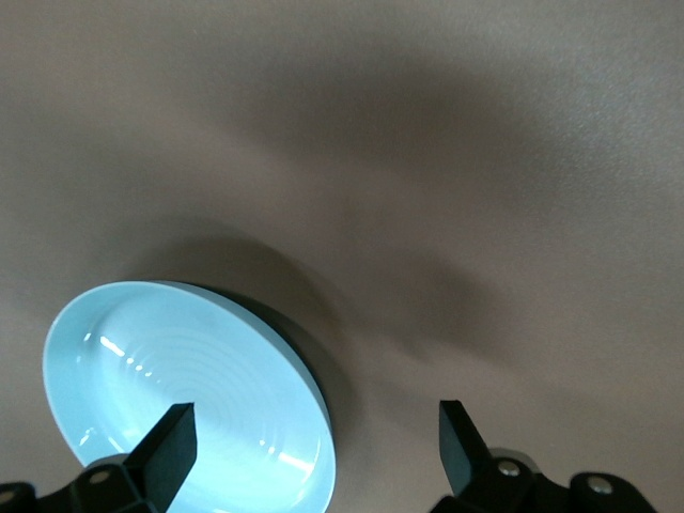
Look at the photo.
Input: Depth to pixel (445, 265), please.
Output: I'd estimate 7.0 in.
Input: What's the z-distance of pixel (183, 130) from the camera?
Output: I'd say 7.4 in.
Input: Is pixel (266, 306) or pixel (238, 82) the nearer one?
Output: Should be pixel (238, 82).
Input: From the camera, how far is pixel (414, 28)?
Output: 5.9 in, roughly.
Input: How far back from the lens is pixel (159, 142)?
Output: That's 7.6 in.
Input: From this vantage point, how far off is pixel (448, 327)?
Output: The depth is 7.3 in.
